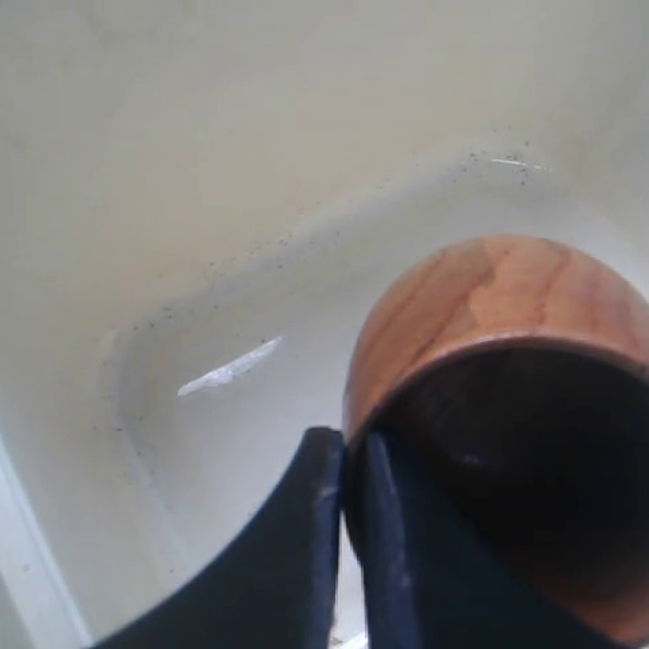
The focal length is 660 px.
Compared with the jaws, is the wooden cup at pixel <537, 338> on the left or the right? Answer: Right
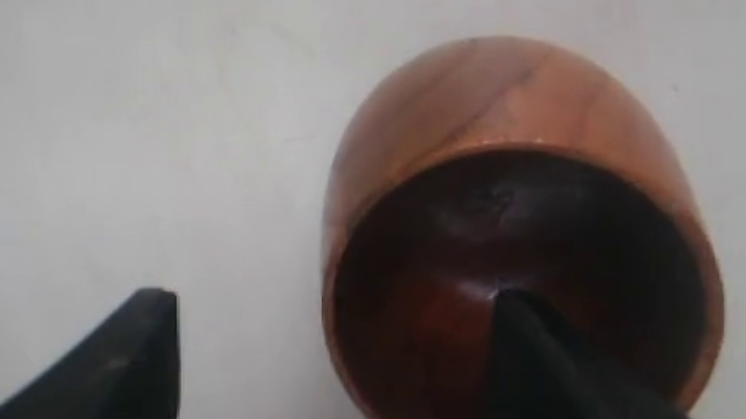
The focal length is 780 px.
Compared with the jaws, is the wooden cup at pixel <500, 188> on the left or the right? Answer: Right
